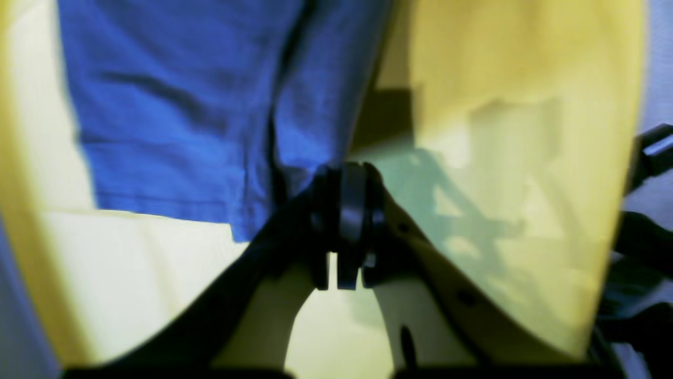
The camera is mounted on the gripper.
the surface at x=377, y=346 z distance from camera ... 10.1 inches
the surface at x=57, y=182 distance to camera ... 11.4 inches
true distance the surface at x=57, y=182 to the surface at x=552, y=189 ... 17.4 inches
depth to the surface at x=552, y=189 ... 7.0 inches
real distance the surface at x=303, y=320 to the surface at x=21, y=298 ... 16.1 inches
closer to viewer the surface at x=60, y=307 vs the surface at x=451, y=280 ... the surface at x=451, y=280
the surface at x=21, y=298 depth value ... 14.7 inches
